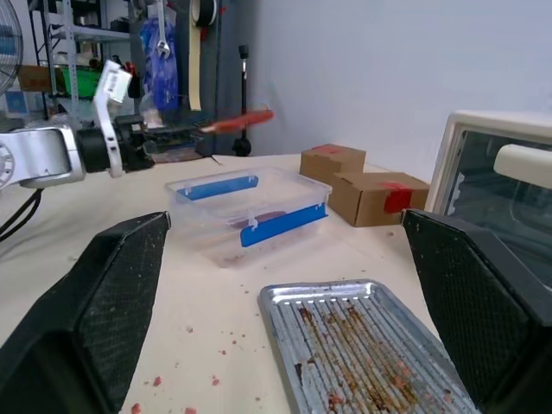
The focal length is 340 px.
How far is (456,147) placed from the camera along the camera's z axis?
389 millimetres

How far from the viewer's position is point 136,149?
35.3 cm

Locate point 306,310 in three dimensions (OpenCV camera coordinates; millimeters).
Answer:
(28, 97, 319)

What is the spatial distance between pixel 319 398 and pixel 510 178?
0.301m

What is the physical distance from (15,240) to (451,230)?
1.564 ft

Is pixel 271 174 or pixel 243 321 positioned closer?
pixel 243 321

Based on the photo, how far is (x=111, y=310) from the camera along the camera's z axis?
64 mm

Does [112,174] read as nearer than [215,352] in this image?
No

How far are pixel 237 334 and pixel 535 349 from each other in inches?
10.04

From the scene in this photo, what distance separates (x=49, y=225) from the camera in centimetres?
44.6

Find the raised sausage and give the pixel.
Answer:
(242, 122)

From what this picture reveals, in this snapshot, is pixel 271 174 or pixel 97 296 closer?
pixel 97 296

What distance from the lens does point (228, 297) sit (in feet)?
1.091

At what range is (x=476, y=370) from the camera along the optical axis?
0.067 metres

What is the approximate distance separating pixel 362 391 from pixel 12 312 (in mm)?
290

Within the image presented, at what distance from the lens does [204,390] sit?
0.754 ft

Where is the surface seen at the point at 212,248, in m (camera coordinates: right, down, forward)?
(-0.080, 0.051, 0.421)

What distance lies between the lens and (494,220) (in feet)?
1.249
